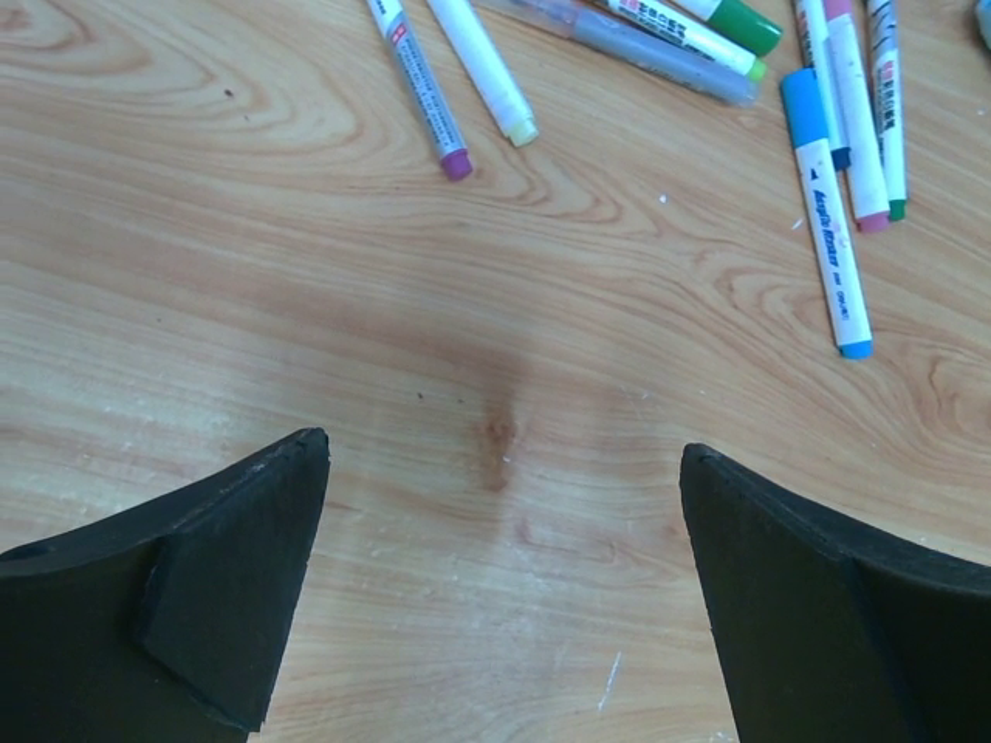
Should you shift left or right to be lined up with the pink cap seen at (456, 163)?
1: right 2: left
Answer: 2: left
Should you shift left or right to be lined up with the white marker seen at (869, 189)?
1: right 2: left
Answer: 1: right
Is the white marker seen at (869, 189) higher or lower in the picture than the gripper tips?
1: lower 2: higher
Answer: 2: higher
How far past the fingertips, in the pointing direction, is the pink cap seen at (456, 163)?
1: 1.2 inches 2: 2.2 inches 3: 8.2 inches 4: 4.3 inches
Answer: 4: 4.3 inches
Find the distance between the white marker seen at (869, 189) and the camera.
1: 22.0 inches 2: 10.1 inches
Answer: 2: 10.1 inches
